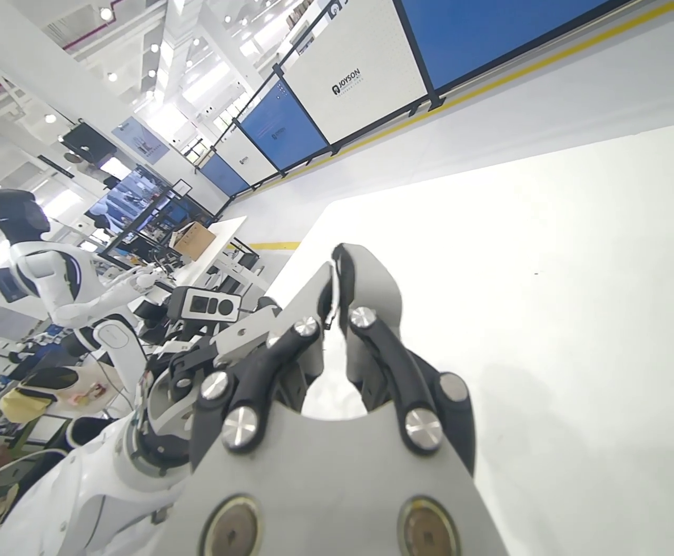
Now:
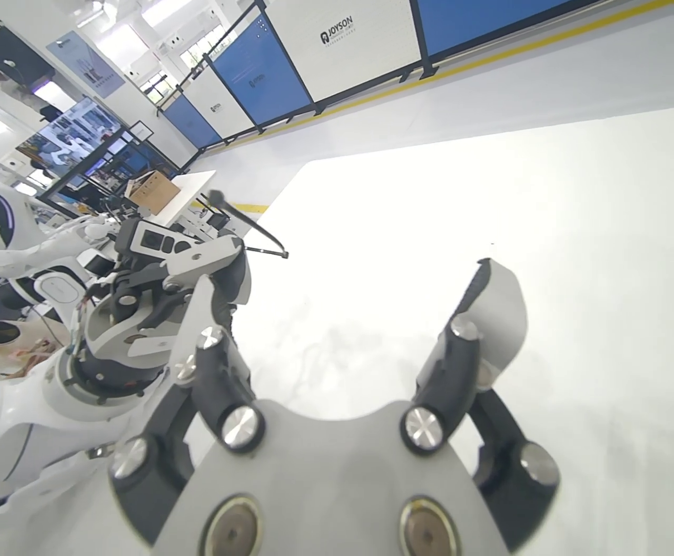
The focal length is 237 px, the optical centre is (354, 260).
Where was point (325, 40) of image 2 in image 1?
[336, 91]
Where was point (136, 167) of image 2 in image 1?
[177, 218]
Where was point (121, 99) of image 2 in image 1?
[166, 163]
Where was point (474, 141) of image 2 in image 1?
[497, 170]
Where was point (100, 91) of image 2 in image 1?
[150, 159]
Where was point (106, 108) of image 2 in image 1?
[154, 172]
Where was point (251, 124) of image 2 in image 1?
[275, 170]
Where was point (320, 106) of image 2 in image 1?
[336, 146]
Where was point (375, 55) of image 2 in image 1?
[383, 97]
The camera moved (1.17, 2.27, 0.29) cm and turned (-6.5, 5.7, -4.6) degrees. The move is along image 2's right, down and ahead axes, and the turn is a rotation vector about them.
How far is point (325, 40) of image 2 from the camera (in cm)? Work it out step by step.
In image 1: (336, 91)
Lens distortion: small
Corrected for the turn = (336, 91) rotated by (6.5, -5.7, 4.6) degrees = (325, 43)
Parallax in y = 43 - 40 = 3 px, too small to triangulate
Depth by eye: about 219.3 cm
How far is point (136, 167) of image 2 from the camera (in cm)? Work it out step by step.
In image 1: (177, 218)
Lens distortion: small
Corrected for the turn = (177, 218) rotated by (6.5, -5.7, 4.6) degrees = (136, 168)
Parallax in y = 168 - 167 = 1 px, too small to triangulate
Depth by eye: about 337.8 cm
